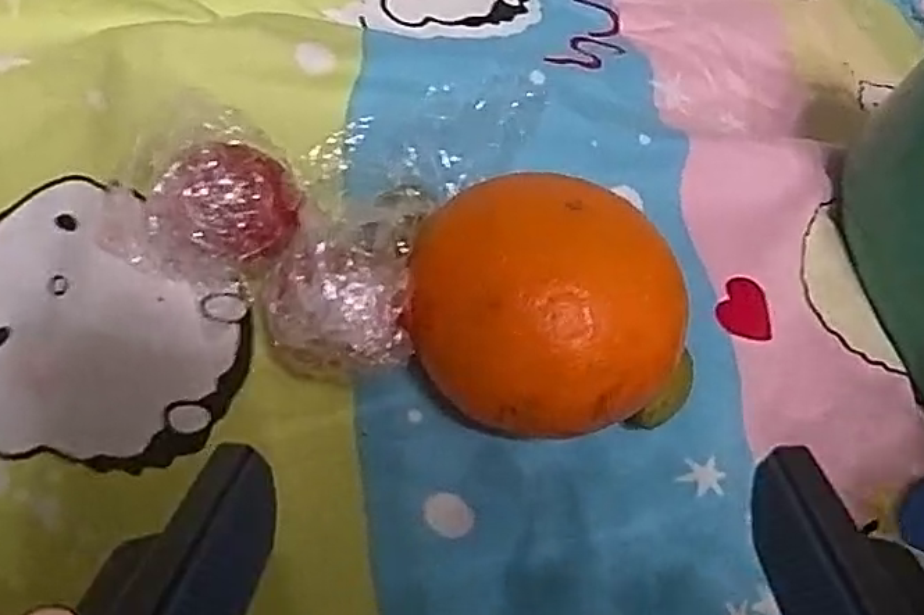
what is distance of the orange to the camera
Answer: 170 millimeters.
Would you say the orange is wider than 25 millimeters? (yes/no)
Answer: Yes.
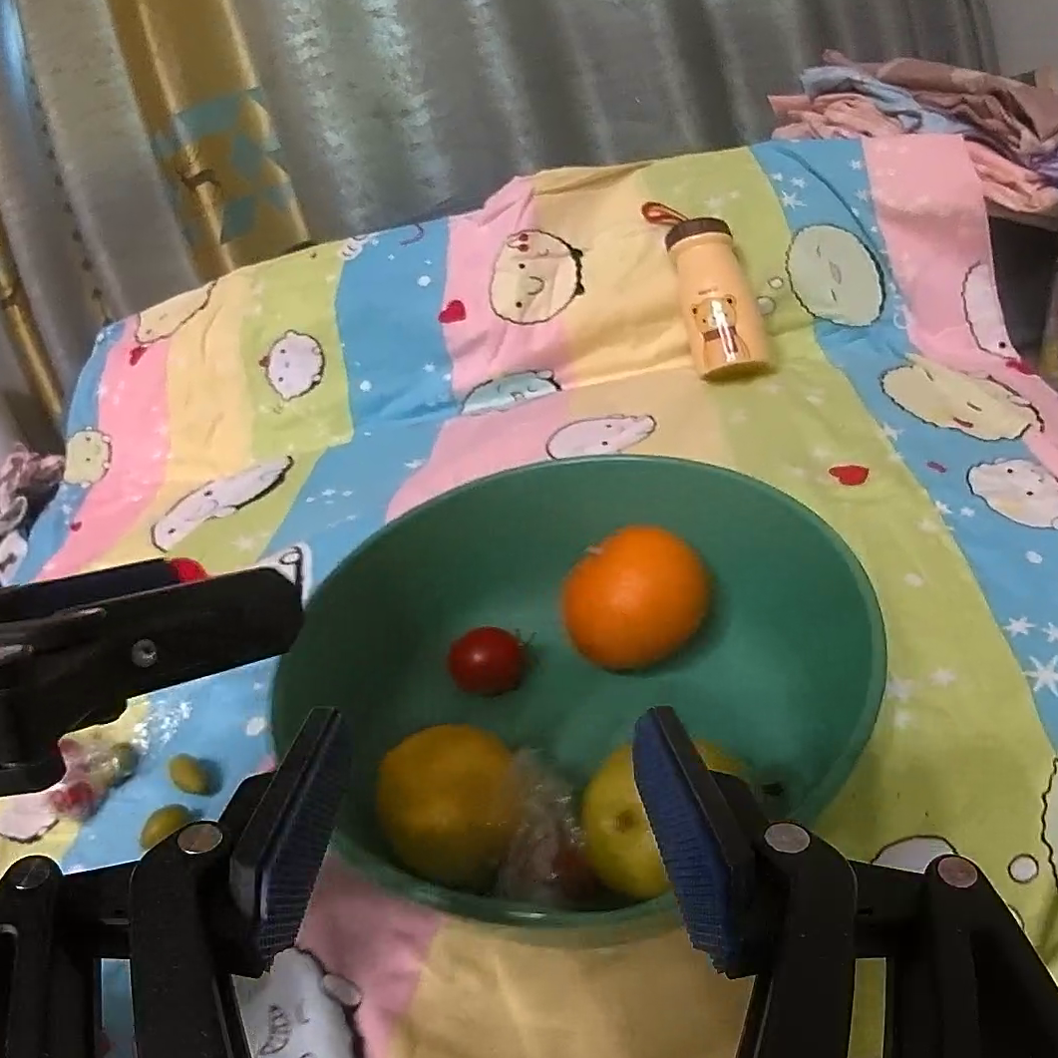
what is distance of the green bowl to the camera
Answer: 226 millimeters.
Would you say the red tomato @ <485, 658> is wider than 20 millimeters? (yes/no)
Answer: Yes.
